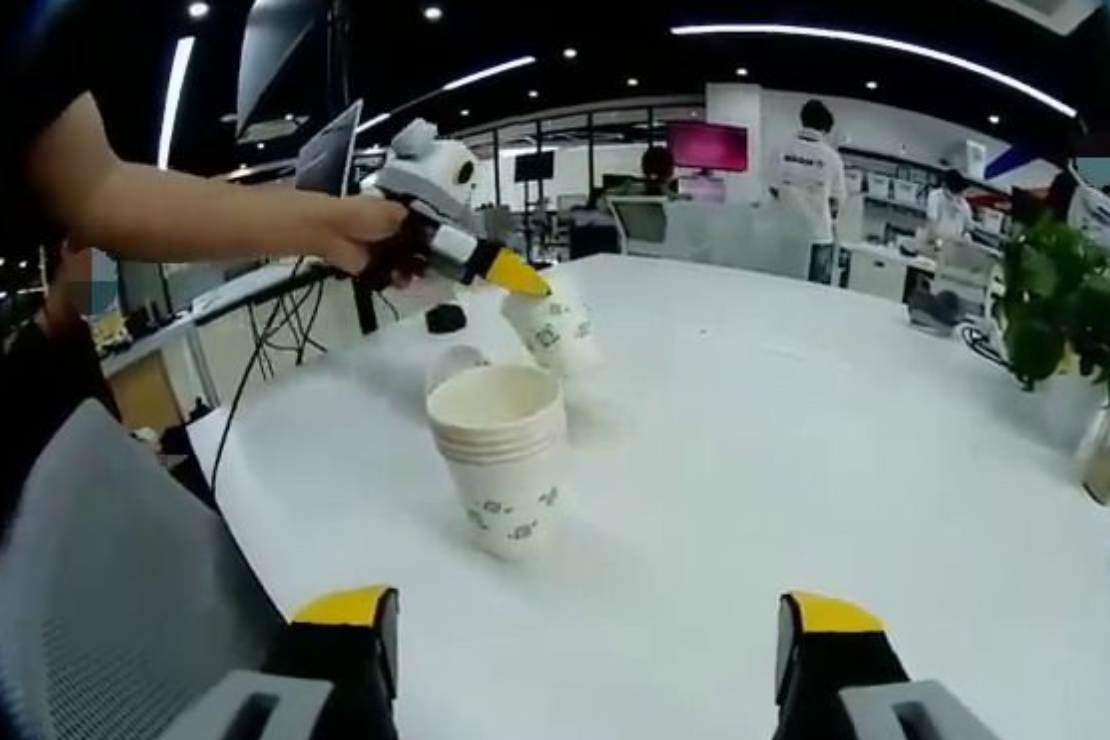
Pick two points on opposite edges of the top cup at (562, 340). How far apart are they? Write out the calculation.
Actual size ≈ 6.5 cm
Edges: (539, 298), (579, 371)
Size in pixels = sqrt((579 - 539)^2 + (371 - 298)^2) = 83 px
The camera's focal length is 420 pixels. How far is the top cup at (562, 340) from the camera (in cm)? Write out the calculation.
Distance from the camera = focal length * actual size / size in pixels = 420 * 6.5 / 83 = 32.9 cm
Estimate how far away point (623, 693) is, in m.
0.15
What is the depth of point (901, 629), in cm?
15.0
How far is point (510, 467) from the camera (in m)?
0.20
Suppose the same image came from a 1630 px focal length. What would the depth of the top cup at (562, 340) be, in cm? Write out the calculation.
Distance from the camera = focal length * actual size / size in pixels = 1630 * 6.5 / 83 = 127.7 cm
